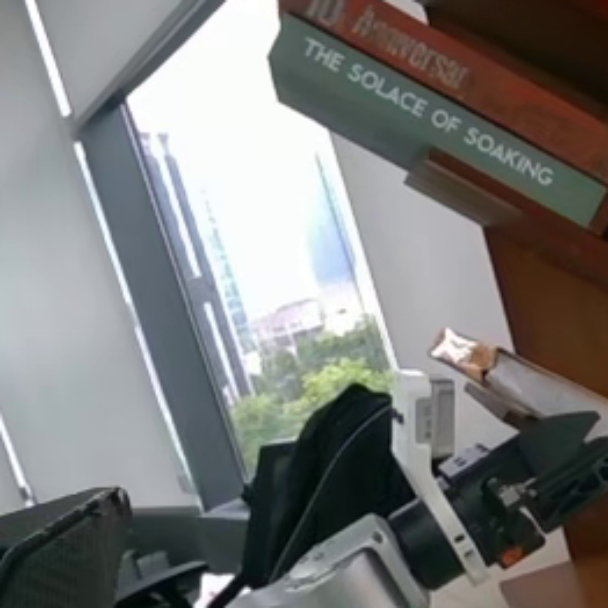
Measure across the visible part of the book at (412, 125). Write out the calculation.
Real size ≈ 21.8 cm
Edges: (271, 51), (591, 220)
Size in the image = sqrt((591 - 271)^2 + (220 - 51)^2) = 362 px
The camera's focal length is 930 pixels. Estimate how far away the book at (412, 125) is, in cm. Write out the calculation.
Depth = focal length * real size / size in the image = 930 * 21.8 / 362 = 56.0 cm
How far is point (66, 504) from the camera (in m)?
0.094
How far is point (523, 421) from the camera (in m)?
0.602
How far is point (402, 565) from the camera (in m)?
0.491
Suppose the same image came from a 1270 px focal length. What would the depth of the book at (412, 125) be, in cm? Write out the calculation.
Depth = focal length * real size / size in the image = 1270 * 21.8 / 362 = 76.5 cm
